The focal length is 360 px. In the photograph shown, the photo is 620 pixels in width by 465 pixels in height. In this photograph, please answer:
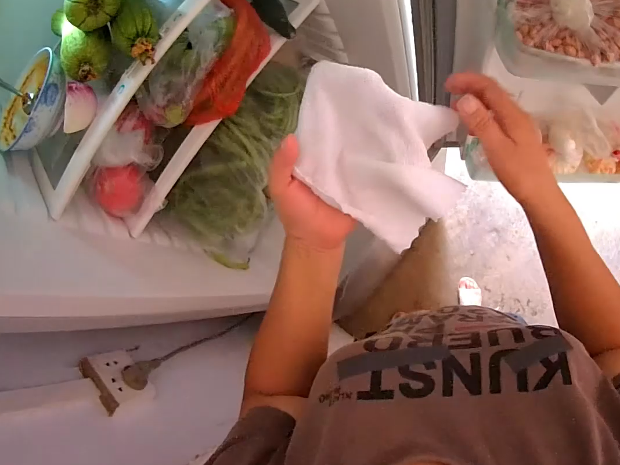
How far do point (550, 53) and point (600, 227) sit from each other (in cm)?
142.8

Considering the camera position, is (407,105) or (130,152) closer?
(407,105)

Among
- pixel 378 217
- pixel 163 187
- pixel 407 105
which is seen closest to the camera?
pixel 407 105

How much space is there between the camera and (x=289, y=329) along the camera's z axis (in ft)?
1.21

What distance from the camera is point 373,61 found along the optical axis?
0.53 m

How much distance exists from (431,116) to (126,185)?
1.208ft

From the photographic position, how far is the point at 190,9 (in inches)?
12.30

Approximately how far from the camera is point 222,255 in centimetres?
62.4

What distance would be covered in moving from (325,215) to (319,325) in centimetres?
11.9

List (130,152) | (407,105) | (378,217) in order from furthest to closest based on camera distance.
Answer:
(130,152)
(378,217)
(407,105)

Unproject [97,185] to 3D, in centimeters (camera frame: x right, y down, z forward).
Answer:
(-29.1, -6.0, 42.2)

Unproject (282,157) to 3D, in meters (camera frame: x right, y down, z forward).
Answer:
(-0.023, -0.061, 0.288)

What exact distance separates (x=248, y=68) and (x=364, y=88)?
212 mm

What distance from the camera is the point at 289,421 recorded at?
28.0cm

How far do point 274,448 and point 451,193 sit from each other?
0.833 feet

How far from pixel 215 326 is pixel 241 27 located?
496mm

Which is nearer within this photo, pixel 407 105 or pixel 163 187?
pixel 407 105

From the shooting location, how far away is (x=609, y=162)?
51.8 cm

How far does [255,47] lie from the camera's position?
0.41m

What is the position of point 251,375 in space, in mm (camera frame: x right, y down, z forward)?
(-72, 166, 393)

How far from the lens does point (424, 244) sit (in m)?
1.42

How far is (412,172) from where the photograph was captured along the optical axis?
0.894ft
